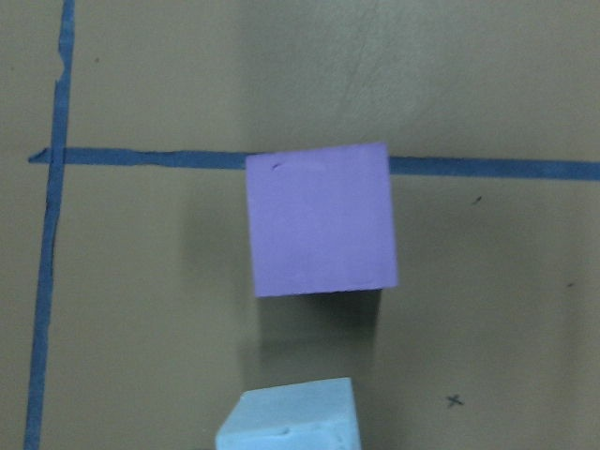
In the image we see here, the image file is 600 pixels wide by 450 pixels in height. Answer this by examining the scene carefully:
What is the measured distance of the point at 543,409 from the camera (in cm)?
22.5

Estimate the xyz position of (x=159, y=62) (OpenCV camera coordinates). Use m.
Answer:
(-0.082, -0.093, 0.250)

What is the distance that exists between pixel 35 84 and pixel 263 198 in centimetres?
17.6

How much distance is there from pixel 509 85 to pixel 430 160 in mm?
59

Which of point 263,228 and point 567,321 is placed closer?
point 263,228

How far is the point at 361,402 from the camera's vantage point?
0.763 ft

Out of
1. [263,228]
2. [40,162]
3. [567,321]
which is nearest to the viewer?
[263,228]

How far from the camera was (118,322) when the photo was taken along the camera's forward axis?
0.244 metres

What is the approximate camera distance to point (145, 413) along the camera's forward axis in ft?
0.790

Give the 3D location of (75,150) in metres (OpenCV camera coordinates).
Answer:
(-0.131, -0.042, 0.251)

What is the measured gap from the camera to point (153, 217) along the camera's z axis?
246mm

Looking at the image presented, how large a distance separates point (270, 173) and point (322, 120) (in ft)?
0.246

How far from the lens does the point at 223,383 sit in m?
0.238

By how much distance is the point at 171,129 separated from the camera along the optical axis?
0.248m

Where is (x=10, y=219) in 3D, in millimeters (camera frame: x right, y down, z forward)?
(-170, -2, 252)

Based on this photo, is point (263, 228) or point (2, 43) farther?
point (2, 43)

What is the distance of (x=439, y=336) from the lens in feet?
0.758

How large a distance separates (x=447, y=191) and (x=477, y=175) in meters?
0.018

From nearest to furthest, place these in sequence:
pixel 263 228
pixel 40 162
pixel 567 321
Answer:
1. pixel 263 228
2. pixel 567 321
3. pixel 40 162

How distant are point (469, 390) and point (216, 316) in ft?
0.463

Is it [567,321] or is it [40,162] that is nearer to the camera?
[567,321]

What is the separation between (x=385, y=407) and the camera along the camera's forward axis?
232 millimetres

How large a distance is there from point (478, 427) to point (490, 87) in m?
0.181
